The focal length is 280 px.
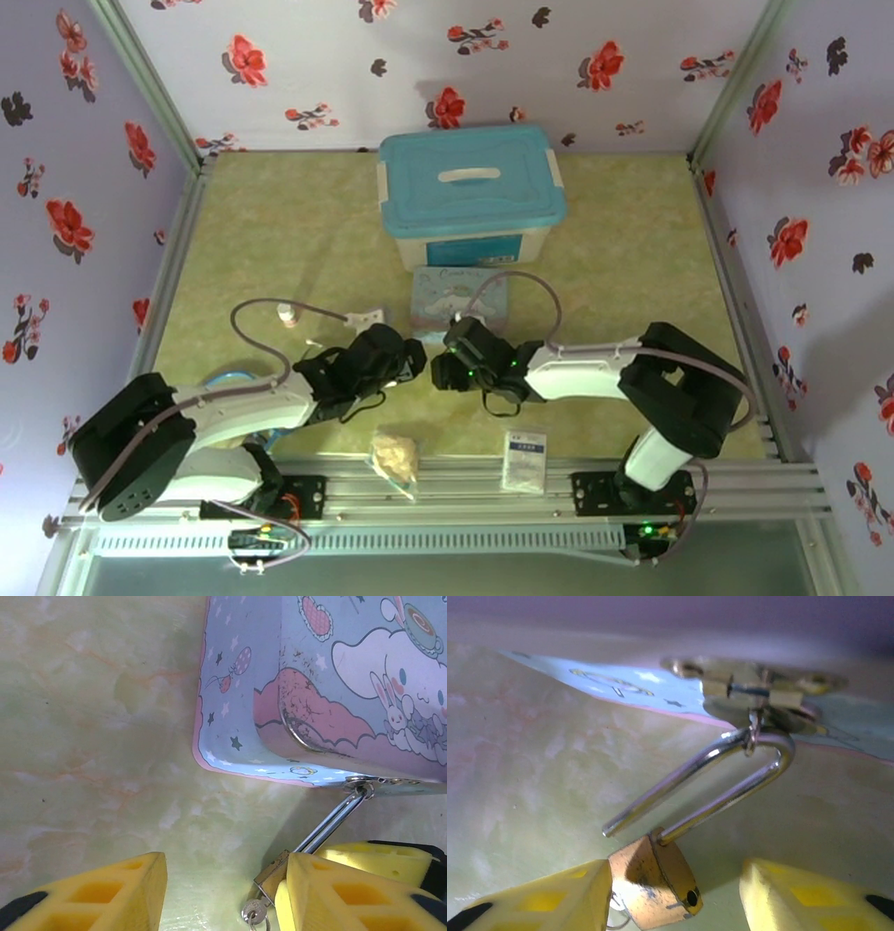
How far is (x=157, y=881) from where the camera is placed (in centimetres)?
8.4

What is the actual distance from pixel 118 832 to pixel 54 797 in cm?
3.0

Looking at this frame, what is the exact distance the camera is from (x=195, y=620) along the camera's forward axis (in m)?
0.161

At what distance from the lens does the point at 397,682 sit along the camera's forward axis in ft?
0.393

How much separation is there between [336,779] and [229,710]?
8.1cm

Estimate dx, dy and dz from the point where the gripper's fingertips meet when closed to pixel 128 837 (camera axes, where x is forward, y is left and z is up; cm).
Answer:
(3.1, 4.5, -0.4)

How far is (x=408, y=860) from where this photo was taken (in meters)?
0.143

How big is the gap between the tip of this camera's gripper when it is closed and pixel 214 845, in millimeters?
53

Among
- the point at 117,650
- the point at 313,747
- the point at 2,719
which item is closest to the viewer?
the point at 313,747

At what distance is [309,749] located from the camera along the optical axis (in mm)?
86

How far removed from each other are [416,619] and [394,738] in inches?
2.84

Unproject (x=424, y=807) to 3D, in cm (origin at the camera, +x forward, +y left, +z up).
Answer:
(25.9, -19.2, -4.3)

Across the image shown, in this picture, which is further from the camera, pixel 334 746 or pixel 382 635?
pixel 382 635

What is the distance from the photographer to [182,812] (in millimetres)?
140

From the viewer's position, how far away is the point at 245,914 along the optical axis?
5.87 inches

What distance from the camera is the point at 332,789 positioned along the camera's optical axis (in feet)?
0.649

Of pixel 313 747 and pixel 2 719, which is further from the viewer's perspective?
pixel 2 719

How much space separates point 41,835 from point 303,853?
101 millimetres

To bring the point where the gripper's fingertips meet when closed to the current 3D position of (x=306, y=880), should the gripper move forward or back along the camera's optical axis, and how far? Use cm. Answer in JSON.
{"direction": "back", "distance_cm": 2.1}

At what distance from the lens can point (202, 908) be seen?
13.8 centimetres

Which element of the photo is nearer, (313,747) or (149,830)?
(313,747)

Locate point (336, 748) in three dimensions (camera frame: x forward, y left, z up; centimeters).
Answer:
(9.2, -3.8, 0.5)

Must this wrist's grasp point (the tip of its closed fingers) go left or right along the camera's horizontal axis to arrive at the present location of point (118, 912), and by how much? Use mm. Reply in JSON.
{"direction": "left", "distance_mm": 23}

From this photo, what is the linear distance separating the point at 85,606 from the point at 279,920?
0.588ft

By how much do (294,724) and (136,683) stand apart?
0.090 m

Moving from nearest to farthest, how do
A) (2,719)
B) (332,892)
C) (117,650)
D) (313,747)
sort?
(332,892) < (313,747) < (2,719) < (117,650)

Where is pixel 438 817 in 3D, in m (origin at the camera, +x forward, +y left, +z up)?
(0.270, -0.214, -0.054)
